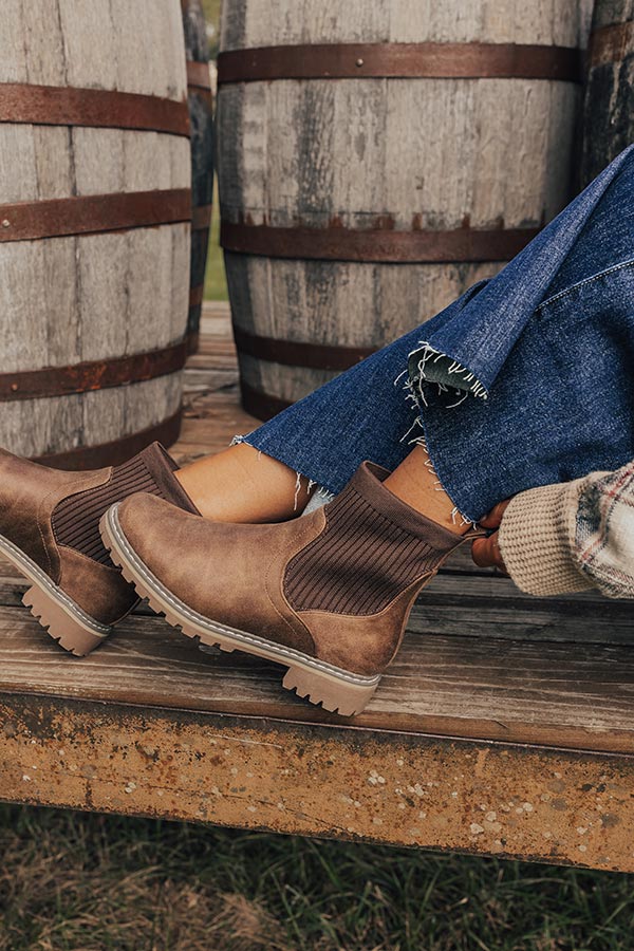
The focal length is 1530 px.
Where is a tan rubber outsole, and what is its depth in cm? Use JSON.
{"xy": [230, 638], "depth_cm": 126.6}
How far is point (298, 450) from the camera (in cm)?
143.6
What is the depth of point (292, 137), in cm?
190.5
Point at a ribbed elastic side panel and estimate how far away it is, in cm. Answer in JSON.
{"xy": [356, 560], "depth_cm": 126.4}
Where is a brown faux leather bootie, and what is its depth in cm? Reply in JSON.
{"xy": [288, 583], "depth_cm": 127.0}
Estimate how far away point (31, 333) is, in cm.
170.7
